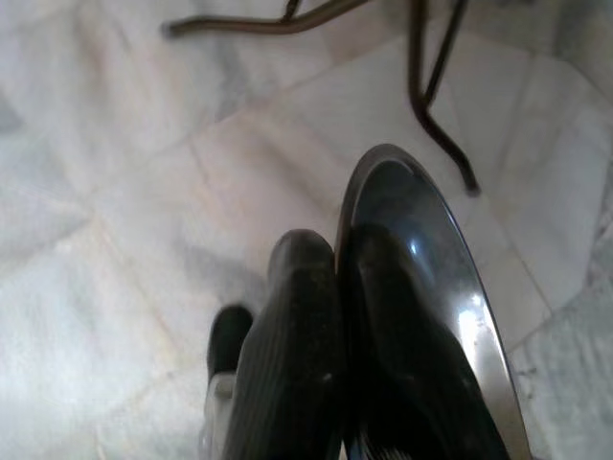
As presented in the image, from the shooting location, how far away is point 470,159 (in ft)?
2.629

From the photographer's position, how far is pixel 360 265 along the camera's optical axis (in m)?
0.078

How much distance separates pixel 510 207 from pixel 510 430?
716 mm

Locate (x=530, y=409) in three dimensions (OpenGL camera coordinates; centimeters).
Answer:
(43.2, -35.8, -75.1)

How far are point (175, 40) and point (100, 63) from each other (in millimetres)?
130

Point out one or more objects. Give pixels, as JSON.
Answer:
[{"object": "steel bowl", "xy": [422, 287]}]

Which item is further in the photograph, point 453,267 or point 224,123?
point 224,123

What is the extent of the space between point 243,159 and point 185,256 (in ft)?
0.624

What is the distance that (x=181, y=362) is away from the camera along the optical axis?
617 millimetres

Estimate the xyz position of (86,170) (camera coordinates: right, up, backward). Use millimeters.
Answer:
(-357, 91, -615)

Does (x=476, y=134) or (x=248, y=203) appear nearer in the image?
(x=248, y=203)

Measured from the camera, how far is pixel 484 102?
2.675ft

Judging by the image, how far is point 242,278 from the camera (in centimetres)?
64.7

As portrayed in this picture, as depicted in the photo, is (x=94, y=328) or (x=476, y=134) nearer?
(x=94, y=328)

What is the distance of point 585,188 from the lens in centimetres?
84.4

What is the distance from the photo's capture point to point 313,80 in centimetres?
71.8

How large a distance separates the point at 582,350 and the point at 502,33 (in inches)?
27.33

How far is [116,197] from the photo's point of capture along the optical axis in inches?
24.39
